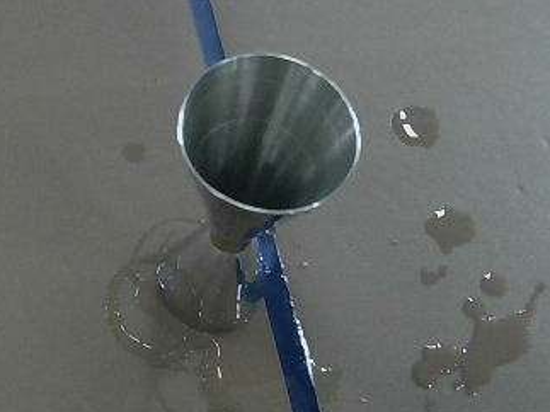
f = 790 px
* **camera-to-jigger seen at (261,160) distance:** 23.5 centimetres
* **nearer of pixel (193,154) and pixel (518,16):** pixel (193,154)
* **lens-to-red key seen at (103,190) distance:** not visible
